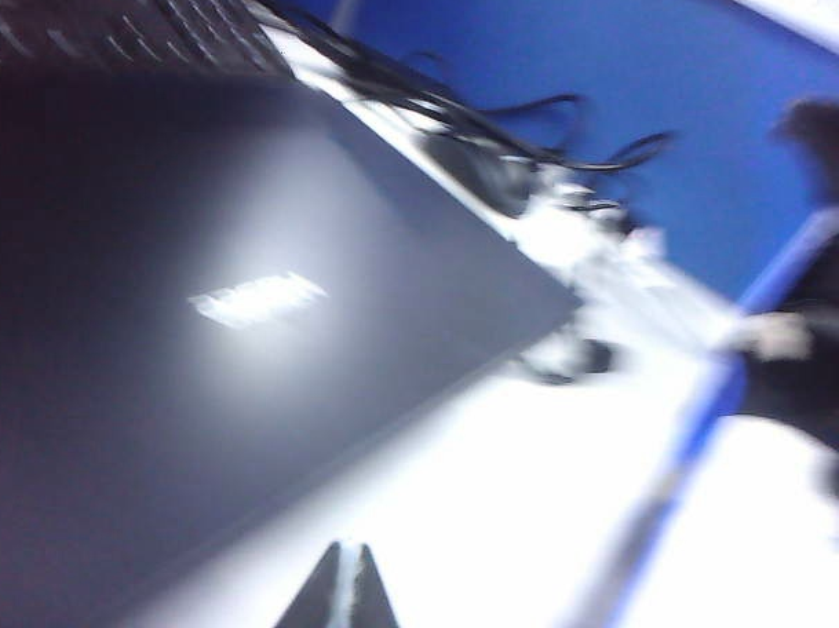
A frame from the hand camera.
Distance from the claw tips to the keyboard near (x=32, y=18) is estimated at 14.0 in.
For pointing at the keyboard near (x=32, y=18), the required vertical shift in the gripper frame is up.
